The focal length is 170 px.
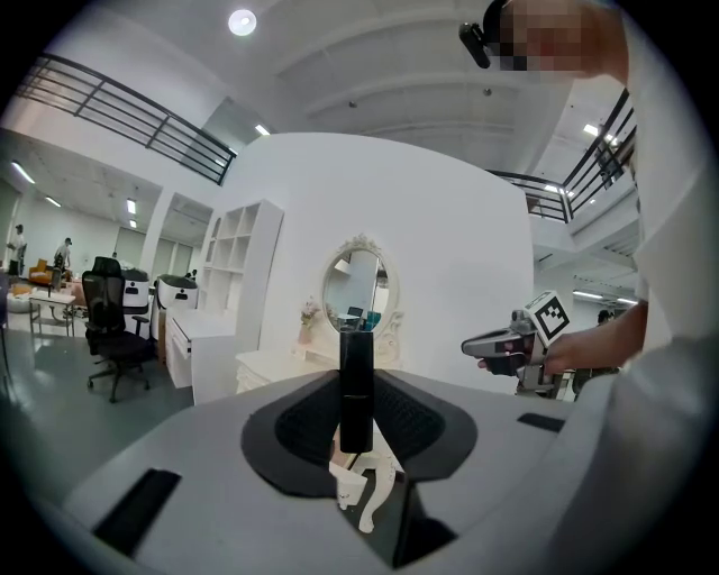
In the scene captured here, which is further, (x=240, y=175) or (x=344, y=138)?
(x=240, y=175)

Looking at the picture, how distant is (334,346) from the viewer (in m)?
1.056

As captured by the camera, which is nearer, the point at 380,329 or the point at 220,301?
the point at 380,329

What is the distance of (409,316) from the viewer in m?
0.936

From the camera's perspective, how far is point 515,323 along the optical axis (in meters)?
0.266

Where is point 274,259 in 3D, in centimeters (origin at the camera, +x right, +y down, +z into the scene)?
(-74.6, -26.1, 142.1)

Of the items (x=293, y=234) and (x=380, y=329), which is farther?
(x=293, y=234)

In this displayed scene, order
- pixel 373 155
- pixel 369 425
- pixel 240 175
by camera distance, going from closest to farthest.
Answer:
pixel 369 425, pixel 373 155, pixel 240 175

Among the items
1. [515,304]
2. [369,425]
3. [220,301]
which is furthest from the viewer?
[220,301]

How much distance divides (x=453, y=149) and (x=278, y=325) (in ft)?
16.770

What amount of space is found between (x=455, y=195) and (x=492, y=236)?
0.347 m

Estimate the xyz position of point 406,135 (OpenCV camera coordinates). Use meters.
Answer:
(1.314, -4.226, 3.623)

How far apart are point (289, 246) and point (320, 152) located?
106.5 cm

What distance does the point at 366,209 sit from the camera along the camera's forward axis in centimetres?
113.2

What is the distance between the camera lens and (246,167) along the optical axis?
2084 millimetres

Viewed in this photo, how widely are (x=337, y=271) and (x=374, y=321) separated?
0.430m

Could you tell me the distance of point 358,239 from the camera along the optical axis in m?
1.051

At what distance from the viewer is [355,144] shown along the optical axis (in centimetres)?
129.2

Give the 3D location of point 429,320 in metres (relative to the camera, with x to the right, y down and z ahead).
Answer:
(0.396, 0.176, 0.893)

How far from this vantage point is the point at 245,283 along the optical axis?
1212mm

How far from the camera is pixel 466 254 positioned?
33.87 inches

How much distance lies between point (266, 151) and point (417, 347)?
10.186 feet

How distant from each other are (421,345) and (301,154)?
2.184 m
